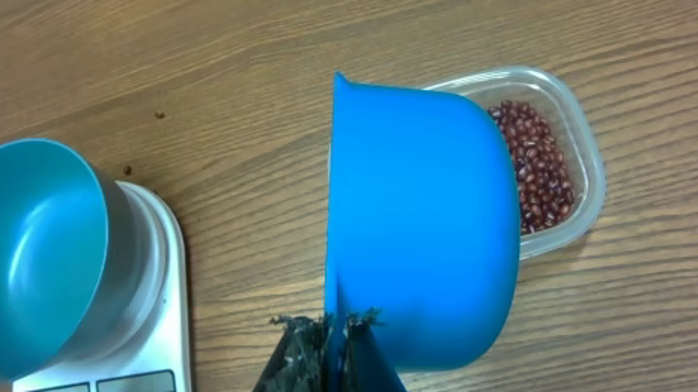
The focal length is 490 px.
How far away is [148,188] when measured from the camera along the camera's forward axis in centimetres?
43.3

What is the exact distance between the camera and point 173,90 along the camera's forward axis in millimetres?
454

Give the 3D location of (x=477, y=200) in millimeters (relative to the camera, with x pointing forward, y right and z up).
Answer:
(94, 25, -1)

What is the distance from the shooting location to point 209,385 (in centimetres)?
37.7

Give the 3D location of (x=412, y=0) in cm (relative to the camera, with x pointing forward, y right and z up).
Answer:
(41.5, 5.6, 17.0)

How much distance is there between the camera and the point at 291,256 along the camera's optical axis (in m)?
0.386

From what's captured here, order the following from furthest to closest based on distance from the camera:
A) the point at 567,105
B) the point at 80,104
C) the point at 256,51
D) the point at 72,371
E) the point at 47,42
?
the point at 47,42, the point at 80,104, the point at 256,51, the point at 72,371, the point at 567,105

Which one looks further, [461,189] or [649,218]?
[649,218]

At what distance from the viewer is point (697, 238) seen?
1.052 ft

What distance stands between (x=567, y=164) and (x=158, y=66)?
0.375 meters

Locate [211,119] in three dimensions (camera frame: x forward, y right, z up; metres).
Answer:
(0.435, -0.124, 0.069)

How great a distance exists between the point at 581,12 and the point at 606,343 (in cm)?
24.6

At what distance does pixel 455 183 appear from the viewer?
0.309 feet

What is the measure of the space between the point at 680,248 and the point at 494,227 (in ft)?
0.973

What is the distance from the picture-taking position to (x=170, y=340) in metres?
0.369

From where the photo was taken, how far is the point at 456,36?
397mm

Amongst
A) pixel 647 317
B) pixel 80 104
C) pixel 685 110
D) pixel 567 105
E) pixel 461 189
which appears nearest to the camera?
pixel 461 189

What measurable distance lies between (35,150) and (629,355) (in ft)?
1.409

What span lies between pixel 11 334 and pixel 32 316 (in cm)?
1.8

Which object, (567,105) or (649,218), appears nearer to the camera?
(567,105)

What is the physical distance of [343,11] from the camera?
0.430 meters

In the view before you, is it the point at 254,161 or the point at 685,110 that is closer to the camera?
the point at 685,110

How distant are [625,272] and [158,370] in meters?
0.335
